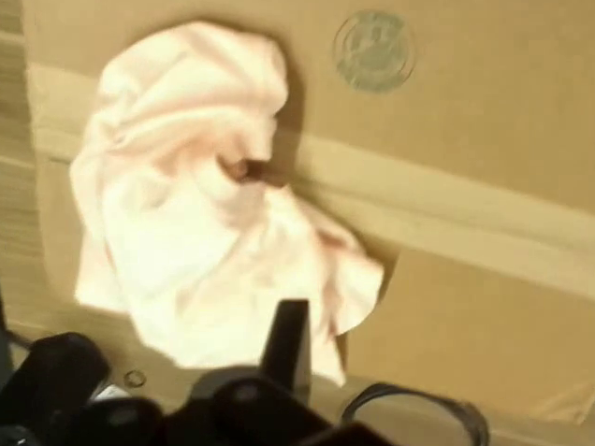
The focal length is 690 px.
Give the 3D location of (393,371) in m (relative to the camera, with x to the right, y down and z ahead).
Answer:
(0.081, 0.125, 0.569)

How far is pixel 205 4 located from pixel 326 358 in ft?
0.946

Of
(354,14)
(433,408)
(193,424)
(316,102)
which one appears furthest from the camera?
(433,408)

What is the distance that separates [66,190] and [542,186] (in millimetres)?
345

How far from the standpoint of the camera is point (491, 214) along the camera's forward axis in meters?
0.459

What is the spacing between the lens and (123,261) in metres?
0.461

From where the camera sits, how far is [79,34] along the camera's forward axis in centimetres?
45.7

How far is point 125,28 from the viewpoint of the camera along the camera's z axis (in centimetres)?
44.7

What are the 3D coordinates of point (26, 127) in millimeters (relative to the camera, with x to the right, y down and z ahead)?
(-318, -113, 851)

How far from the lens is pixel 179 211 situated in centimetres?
43.1

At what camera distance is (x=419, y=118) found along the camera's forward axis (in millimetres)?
432

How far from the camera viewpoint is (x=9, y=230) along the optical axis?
3.138 ft

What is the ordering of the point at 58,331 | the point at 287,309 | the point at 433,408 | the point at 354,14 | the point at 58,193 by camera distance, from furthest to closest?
the point at 58,331, the point at 433,408, the point at 58,193, the point at 354,14, the point at 287,309

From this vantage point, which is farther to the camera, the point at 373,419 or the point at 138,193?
the point at 373,419

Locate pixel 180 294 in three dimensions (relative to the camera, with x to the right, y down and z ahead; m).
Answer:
(-0.078, 0.048, 0.470)

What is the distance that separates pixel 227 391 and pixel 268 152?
0.321 metres

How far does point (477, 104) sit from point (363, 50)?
0.256 ft

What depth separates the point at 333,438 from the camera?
95 mm

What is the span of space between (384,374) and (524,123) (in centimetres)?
25.6

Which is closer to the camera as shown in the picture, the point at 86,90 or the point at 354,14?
the point at 354,14

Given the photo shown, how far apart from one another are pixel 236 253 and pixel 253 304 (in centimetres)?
4.2

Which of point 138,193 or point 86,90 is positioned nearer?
point 138,193

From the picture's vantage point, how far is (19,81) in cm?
81.5
